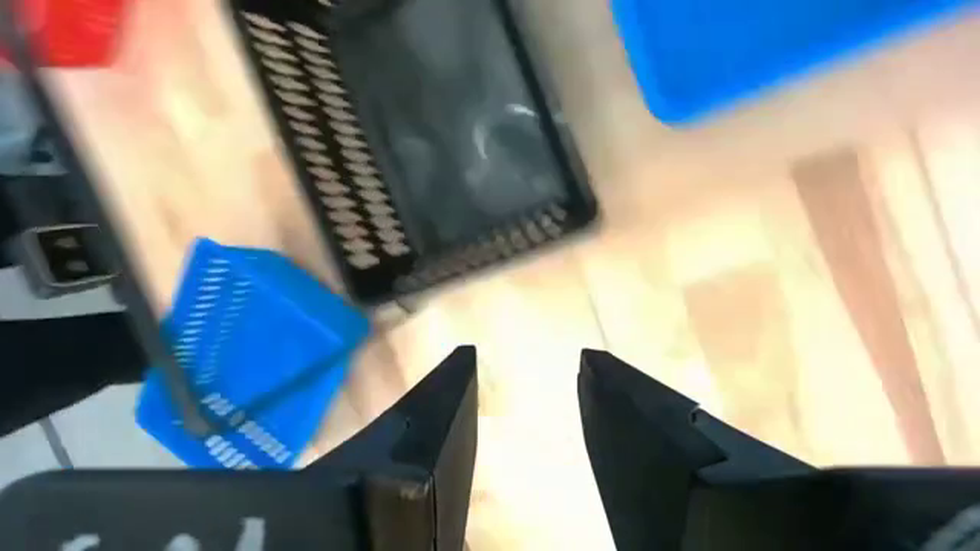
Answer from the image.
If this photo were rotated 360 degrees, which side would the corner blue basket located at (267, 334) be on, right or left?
Left
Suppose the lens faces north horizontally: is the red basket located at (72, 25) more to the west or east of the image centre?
West
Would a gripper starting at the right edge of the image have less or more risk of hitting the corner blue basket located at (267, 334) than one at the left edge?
Less
